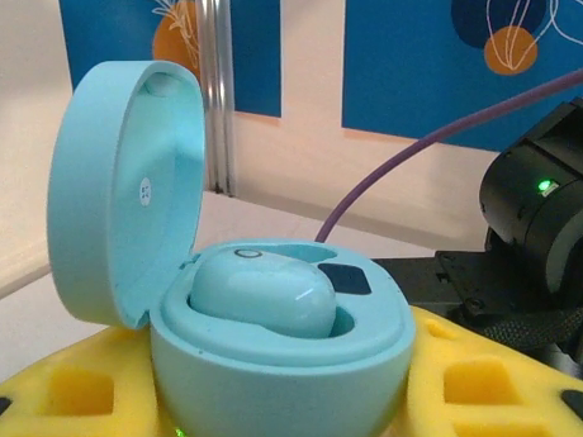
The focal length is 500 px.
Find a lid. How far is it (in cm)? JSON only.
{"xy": [126, 188], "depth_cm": 8.0}
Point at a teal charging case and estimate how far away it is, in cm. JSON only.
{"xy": [255, 394], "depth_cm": 5.9}
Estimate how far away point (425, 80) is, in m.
0.687
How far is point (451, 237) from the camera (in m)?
0.728
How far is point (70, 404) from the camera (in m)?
0.070
